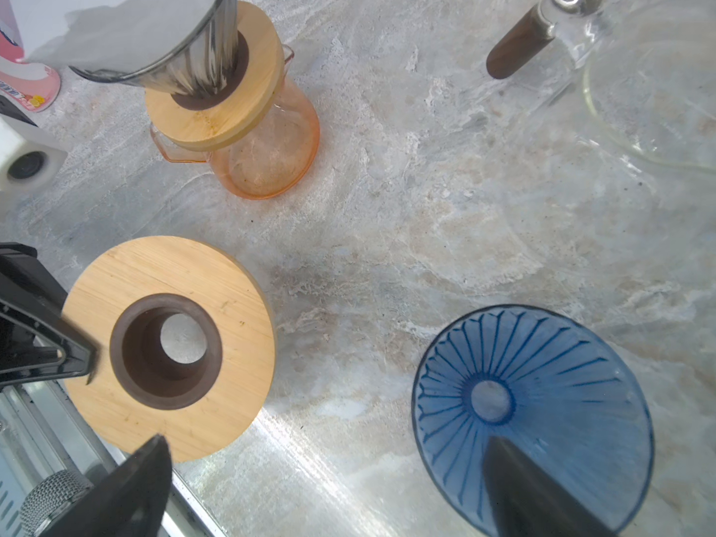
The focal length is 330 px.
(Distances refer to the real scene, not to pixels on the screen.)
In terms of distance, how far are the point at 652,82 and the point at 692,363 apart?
181 mm

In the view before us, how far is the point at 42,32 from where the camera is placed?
0.389 ft

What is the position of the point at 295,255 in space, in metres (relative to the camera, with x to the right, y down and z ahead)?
(-0.054, -0.010, 0.277)

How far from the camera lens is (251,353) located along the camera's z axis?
174mm

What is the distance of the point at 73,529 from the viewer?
65mm

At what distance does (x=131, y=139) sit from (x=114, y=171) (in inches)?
1.51

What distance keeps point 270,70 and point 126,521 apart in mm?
213

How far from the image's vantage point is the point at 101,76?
14.4 cm

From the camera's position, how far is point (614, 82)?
0.261 metres

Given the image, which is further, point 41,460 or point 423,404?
point 41,460

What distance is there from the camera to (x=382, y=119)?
0.290 meters

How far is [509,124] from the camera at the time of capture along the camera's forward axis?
26.9 centimetres

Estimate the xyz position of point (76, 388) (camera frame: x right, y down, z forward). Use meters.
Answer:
(-0.156, 0.062, 0.171)

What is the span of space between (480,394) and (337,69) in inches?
11.19

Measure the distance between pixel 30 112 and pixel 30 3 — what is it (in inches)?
15.41

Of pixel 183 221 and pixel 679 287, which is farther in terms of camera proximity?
pixel 183 221

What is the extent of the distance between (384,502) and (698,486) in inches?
6.90

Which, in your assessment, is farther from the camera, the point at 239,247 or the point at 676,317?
the point at 239,247

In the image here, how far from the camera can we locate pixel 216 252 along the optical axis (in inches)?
6.72

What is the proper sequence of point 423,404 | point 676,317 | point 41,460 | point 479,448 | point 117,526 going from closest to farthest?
1. point 117,526
2. point 423,404
3. point 479,448
4. point 676,317
5. point 41,460

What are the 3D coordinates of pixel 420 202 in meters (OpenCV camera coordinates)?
(0.048, -0.049, 0.268)

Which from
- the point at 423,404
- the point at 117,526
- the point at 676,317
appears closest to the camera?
the point at 117,526

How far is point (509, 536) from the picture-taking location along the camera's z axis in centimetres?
7.9
